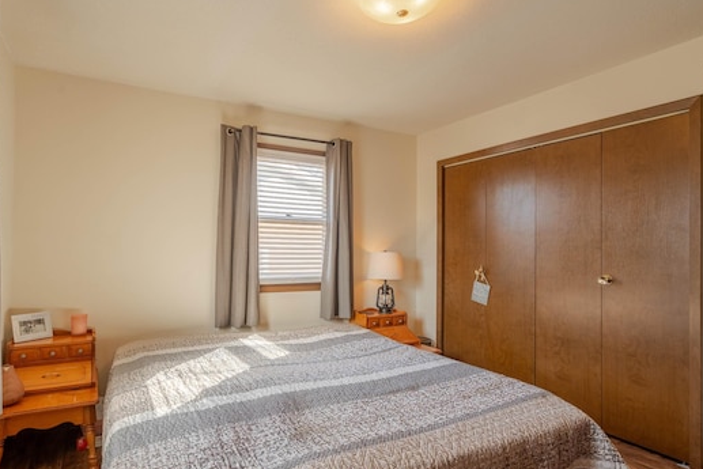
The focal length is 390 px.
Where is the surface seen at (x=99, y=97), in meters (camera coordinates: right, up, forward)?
(-1.79, 0.97, 2.70)

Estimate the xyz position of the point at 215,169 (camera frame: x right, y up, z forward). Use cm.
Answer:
(-109, 52, 308)

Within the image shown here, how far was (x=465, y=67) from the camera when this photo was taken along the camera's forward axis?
8.81 feet

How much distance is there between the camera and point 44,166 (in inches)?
98.3

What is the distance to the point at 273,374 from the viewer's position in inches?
76.4

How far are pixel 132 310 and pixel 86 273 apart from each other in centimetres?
40

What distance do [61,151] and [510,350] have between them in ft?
12.1

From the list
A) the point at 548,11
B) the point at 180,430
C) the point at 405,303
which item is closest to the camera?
the point at 180,430

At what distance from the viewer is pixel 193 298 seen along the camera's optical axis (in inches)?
116

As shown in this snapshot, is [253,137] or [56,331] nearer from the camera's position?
[56,331]

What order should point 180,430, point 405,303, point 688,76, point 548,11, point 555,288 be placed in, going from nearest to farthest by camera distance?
1. point 180,430
2. point 548,11
3. point 688,76
4. point 555,288
5. point 405,303

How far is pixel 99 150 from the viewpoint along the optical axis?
2676 mm

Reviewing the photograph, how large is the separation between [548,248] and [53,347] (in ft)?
11.3

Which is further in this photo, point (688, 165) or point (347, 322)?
point (347, 322)

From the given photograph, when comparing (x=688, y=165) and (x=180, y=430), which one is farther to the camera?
(x=688, y=165)

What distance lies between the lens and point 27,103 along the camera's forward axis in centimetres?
247

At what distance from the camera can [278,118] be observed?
3378mm

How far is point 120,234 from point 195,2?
1.66 metres

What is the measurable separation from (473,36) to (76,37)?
224 cm

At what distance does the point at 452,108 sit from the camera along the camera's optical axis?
11.3 feet

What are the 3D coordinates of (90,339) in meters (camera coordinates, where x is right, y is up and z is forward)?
(-1.68, -0.67, 2.34)

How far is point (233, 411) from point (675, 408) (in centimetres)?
257

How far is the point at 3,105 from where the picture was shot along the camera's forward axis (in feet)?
7.10
